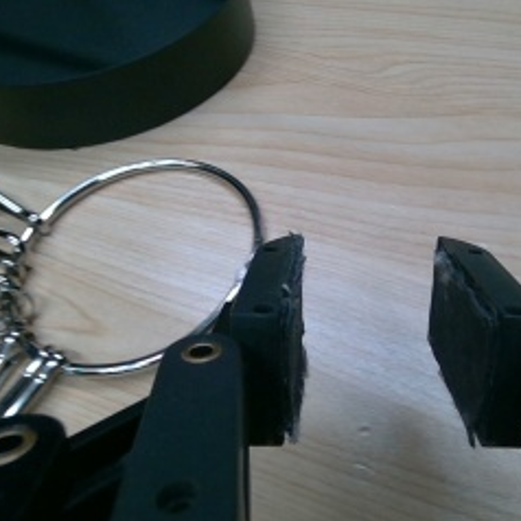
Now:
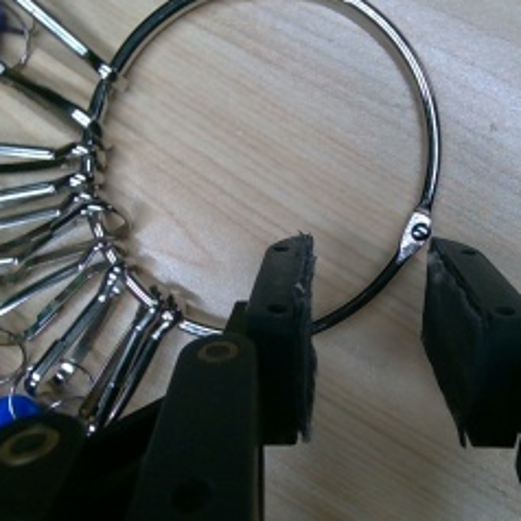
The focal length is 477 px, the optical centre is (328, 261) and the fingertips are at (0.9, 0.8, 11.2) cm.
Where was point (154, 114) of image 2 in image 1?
[66, 245]
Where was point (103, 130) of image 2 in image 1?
[27, 253]
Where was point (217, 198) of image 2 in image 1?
[107, 285]
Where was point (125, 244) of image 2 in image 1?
[29, 323]
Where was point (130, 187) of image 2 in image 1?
[39, 290]
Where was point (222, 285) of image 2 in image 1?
[106, 343]
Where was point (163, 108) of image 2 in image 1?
[72, 241]
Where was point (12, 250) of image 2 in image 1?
out of view
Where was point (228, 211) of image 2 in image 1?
[115, 292]
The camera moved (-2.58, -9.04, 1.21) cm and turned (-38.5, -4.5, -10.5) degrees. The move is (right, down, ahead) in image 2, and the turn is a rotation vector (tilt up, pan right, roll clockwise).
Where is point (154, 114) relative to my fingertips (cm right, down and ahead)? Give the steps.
Same point in image 1: (66, 245)
Lens distortion: small
With the camera's turn undone = (66, 245) rotated by (38.5, 4.5, 10.5) degrees = (77, -202)
Parallax in y = -202 − 114 = -316 px
Pixels from centre = -202 − 261 = -463 px
Depth = (focal length × move down − pixels from centre × move ahead) ÷ parallax = (477 × (-9.04) − (-463) × 1.21) ÷ (-316) = (-4312.08 − (-560.23)) ÷ (-316) = -3751.85 ÷ (-316) = 11.9 cm
Right of the camera = (x − centre x) × depth ÷ focal length = (154 − 328) × 11.9 ÷ 477 = -4.3 cm
Down from the camera = (y − centre y) × depth ÷ focal length = (114 − 261) × 11.9 ÷ 477 = -3.7 cm
From the fingertips = (right, down, depth) − fingertips = (-4.3, -3.7, 11.9) − (0.9, 0.8, 11.2) = (-5.2, -4.5, 0.7) cm
Between the fingers? no
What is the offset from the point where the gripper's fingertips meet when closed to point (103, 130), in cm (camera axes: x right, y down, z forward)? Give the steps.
Same point in image 1: (27, 253)
Lens distortion: small
With the camera's turn undone = (27, 253) rotated by (38.5, 4.5, 10.5) degrees = (31, -197)
Parallax in y = -197 − 130 = -327 px
Pixels from centre = -197 − 261 = -458 px
Depth = (focal length × move down − pixels from centre × move ahead) ÷ parallax = (477 × (-9.04) − (-458) × 1.21) ÷ (-327) = (-4312.08 − (-554.18)) ÷ (-327) = -3757.9 ÷ (-327) = 11.5 cm
Right of the camera = (x − centre x) × depth ÷ focal length = (103 − 328) × 11.5 ÷ 477 = -5.4 cm
Down from the camera = (y − centre y) × depth ÷ focal length = (130 − 261) × 11.5 ÷ 477 = -3.2 cm
From the fingertips = (right, down, depth) − fingertips = (-5.4, -3.2, 11.5) − (0.9, 0.8, 11.2) = (-6.3, -4.0, 0.3) cm
Between the fingers? no
